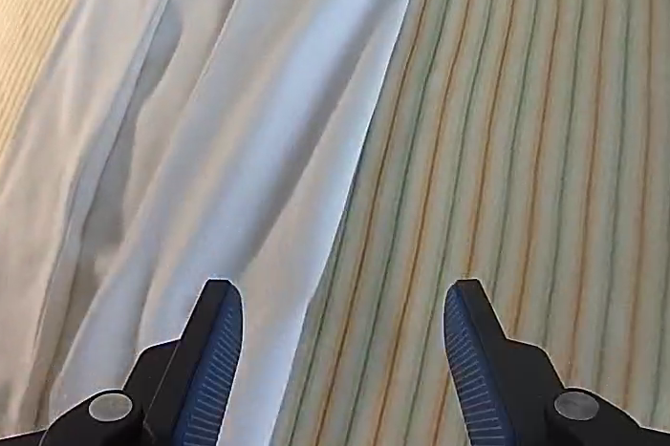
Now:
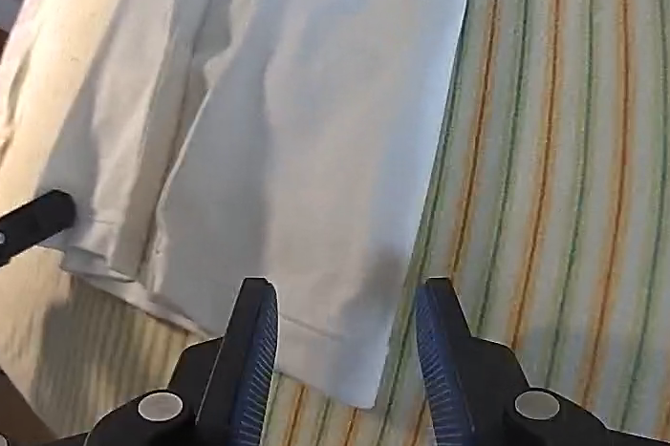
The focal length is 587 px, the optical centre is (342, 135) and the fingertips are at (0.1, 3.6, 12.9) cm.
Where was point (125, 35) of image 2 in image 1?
[14, 179]
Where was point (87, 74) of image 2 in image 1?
out of view
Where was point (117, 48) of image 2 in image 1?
[5, 190]
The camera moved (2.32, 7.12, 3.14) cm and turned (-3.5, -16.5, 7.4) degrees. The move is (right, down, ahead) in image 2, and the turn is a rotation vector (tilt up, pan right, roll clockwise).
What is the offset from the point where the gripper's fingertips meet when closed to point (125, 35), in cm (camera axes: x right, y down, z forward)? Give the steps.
In image 1: (14, 179)
Lens distortion: too large to triangulate
Depth by eye ≈ 27.0 cm
Right of the camera ≈ -10.6 cm
Down from the camera ≈ -4.9 cm
From the fingertips = (right, down, depth) − fingertips = (-10.6, -4.9, 27.0) − (0.1, 3.6, 12.9) = (-10.7, -8.5, 14.1) cm
If I closed now, would that point be between the fingertips? no
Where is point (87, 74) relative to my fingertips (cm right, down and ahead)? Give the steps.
In image 1: out of view, so can't triangulate
Depth by eye ≈ 27.1 cm
Right of the camera ≈ -12.7 cm
Down from the camera ≈ -3.0 cm
From the fingertips = (right, down, depth) − fingertips = (-12.7, -3.0, 27.1) − (0.1, 3.6, 12.9) = (-12.8, -6.6, 14.2) cm
If I closed now, would that point be between the fingertips? no
